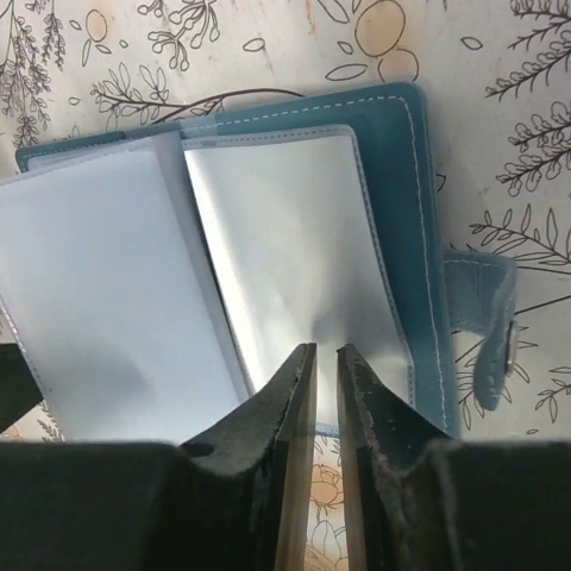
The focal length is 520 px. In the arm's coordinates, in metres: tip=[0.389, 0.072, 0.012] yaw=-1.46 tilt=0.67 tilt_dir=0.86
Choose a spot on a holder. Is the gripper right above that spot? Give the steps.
Holder: pixel (409, 180)
Going straight down, the gripper lands at: (329, 350)
Offset right in the image ≈ 0.021 m
Offset up in the image ≈ 0.051 m
Image right, in the arm's axes = (cos(yaw), sin(yaw)) = (cos(-1.46), sin(-1.46)) = (0.111, -0.994)
Image up, in the arm's axes = (-sin(yaw), cos(yaw)) = (0.994, 0.111)
Move = offset right * image right + offset up * image up = 0.021 * (0.111, -0.994) + 0.051 * (0.994, 0.111) = (0.053, -0.015) m
Target = tip + move = (0.389, 0.072) + (0.053, -0.015) = (0.442, 0.057) m
Distance to move = sqrt(0.053^2 + (-0.015)^2) = 0.055 m
Lined up (within 0.02 m)? 0.055 >= 0.02, so no
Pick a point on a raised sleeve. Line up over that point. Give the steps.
Raised sleeve: pixel (93, 274)
Going straight down, the gripper lands at: (329, 350)
Offset right in the image ≈ -0.067 m
Offset up in the image ≈ 0.021 m
Image right, in the arm's axes = (cos(yaw), sin(yaw)) = (cos(-1.46), sin(-1.46)) = (0.111, -0.994)
Image up, in the arm's axes = (-sin(yaw), cos(yaw)) = (0.994, 0.111)
Move = offset right * image right + offset up * image up = -0.067 * (0.111, -0.994) + 0.021 * (0.994, 0.111) = (0.013, 0.069) m
Target = tip + move = (0.389, 0.072) + (0.013, 0.069) = (0.402, 0.141) m
Distance to move = sqrt(0.013^2 + 0.069^2) = 0.070 m
Lined up before the move (within 0.02 m)? 0.070 >= 0.02, so no
